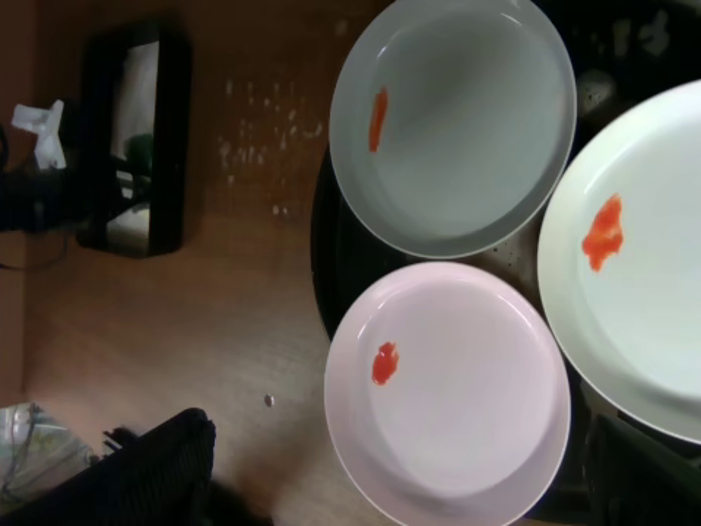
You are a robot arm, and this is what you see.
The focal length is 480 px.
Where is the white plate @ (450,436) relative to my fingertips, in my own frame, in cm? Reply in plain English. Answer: Move the gripper 3.9 cm to the right, 19.3 cm down and 19.5 cm forward.
